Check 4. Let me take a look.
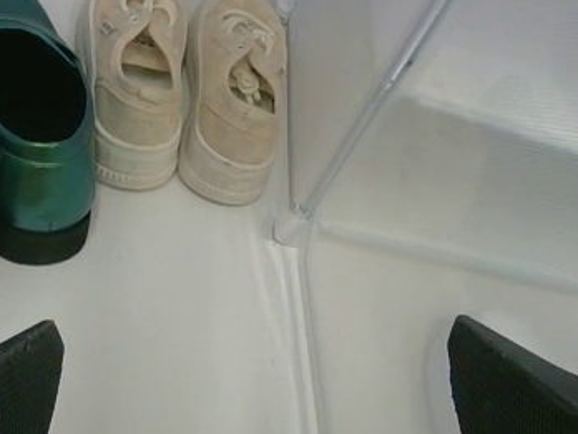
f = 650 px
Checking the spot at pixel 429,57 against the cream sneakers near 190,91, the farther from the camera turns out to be the cream sneakers near 190,91.
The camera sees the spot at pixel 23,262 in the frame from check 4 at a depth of 0.441 m.
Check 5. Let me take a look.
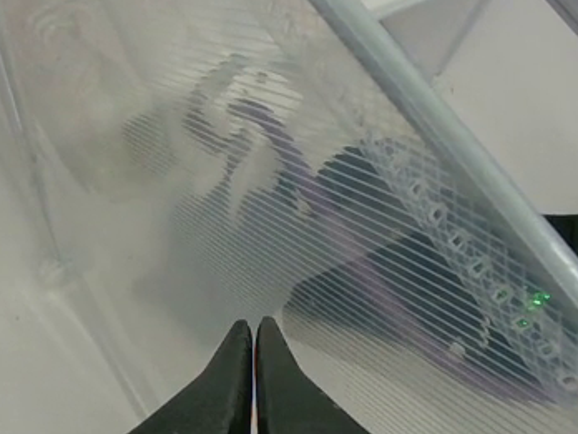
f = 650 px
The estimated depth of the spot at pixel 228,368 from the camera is 0.110 m.
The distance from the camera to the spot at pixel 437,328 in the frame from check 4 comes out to 0.554 m.
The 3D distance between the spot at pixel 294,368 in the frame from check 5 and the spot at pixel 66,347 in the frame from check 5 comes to 0.438 m.
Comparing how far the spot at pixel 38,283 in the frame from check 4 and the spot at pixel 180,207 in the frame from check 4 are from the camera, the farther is the spot at pixel 180,207 in the frame from check 4.
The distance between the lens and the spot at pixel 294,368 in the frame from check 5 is 0.111 m.
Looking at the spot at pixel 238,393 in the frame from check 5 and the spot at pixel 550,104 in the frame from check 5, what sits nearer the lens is the spot at pixel 238,393 in the frame from check 5.
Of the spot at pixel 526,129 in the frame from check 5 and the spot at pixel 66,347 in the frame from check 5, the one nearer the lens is the spot at pixel 66,347 in the frame from check 5.
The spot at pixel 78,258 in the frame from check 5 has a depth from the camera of 0.523 m.
